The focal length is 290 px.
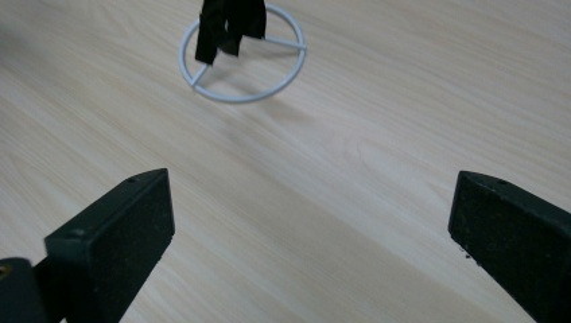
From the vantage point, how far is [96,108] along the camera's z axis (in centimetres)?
30.0

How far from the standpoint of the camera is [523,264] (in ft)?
0.224

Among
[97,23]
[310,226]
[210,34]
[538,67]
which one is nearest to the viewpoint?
[210,34]

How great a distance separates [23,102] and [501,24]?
1.715ft

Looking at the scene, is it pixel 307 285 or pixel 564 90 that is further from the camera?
pixel 564 90

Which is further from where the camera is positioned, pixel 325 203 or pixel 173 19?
pixel 173 19

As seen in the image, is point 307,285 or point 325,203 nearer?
point 307,285

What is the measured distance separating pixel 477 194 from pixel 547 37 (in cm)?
35.3

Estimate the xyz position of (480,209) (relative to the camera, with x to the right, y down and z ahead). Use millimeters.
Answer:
(54, 13, 80)

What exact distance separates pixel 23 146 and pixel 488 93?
463mm

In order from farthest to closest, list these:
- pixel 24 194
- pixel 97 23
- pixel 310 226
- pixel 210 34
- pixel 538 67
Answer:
1. pixel 97 23
2. pixel 538 67
3. pixel 24 194
4. pixel 310 226
5. pixel 210 34

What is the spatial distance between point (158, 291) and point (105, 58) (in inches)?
10.14

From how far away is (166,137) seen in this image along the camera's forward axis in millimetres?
284

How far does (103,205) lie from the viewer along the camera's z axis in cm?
6.7

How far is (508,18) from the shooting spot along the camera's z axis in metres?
0.323

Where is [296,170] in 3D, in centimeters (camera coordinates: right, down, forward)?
(1.1, 0.8, 26.5)

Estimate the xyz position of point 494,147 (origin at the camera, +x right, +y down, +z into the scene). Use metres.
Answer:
(0.193, -0.013, 0.266)

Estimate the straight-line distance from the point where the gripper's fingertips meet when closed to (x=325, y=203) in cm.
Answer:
14.6

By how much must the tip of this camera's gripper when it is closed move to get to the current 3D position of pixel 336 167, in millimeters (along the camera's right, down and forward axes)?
(37, -1, 152)

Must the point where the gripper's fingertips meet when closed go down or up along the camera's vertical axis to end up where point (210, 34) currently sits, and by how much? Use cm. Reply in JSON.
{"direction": "up", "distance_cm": 10.3}

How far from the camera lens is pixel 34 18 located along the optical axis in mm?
354

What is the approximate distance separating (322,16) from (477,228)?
313mm

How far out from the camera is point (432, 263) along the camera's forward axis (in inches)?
9.11

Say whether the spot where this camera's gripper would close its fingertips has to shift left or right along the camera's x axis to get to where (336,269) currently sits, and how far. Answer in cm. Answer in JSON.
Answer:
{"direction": "right", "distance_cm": 3.2}

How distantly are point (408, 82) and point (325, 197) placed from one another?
0.490 ft

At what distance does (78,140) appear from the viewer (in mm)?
287

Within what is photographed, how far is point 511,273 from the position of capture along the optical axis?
0.072m
